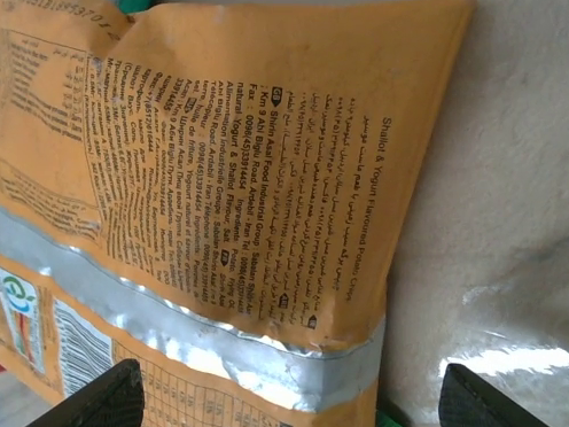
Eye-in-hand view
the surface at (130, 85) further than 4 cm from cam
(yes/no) yes
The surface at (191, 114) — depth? 8.7 cm, roughly.
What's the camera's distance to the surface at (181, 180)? 9.1 cm or so.
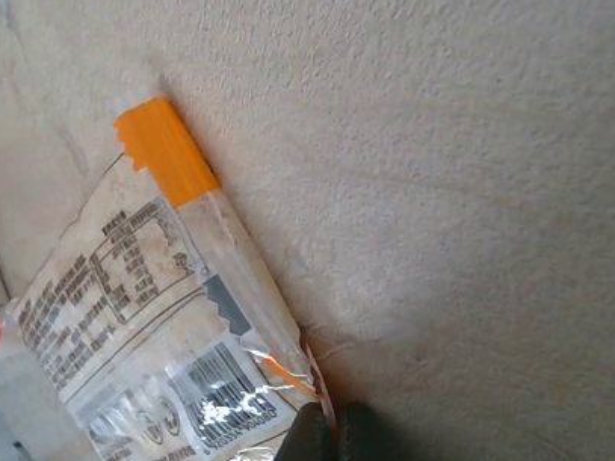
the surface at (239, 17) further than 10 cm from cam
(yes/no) no
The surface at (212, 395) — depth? 10.1 cm, roughly.
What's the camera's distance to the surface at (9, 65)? 16.2 cm or so.
